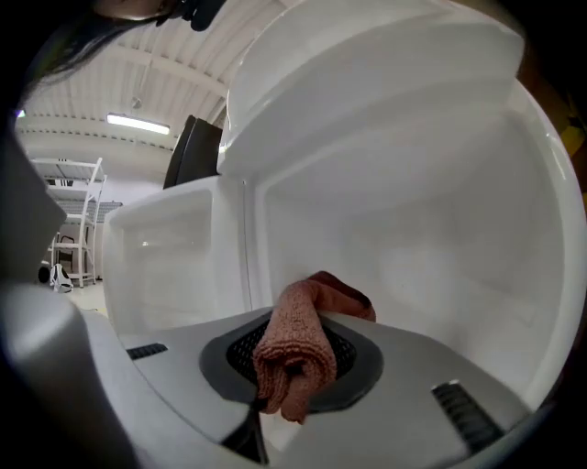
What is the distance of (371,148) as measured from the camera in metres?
0.088

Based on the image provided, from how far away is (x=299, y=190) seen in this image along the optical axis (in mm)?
144

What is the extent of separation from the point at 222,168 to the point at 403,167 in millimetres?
183

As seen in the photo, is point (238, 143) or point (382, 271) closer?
point (238, 143)

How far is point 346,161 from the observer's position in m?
0.104

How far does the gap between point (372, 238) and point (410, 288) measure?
0.101 meters

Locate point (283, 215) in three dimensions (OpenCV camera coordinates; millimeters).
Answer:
(-12, -20, 149)

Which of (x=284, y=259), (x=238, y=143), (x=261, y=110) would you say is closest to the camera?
(x=261, y=110)

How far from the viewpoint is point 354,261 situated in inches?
8.92

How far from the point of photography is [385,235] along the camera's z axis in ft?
0.659

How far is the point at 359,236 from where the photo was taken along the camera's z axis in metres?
0.225

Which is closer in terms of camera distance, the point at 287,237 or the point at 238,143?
the point at 238,143

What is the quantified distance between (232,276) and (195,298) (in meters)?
0.089

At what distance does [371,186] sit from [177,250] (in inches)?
10.40

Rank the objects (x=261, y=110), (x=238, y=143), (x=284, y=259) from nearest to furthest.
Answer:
(x=261, y=110)
(x=238, y=143)
(x=284, y=259)

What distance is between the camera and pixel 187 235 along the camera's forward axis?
16.3cm

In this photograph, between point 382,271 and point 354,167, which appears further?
point 382,271

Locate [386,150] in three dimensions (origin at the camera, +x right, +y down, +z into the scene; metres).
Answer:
(0.071, -0.065, 0.087)

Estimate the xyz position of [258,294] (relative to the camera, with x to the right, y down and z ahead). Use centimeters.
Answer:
(-3.5, 5.8, 12.3)

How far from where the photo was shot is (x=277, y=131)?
0.097m

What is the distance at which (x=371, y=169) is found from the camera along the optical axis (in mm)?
112

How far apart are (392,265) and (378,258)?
0.025 metres

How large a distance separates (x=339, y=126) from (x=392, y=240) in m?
0.187
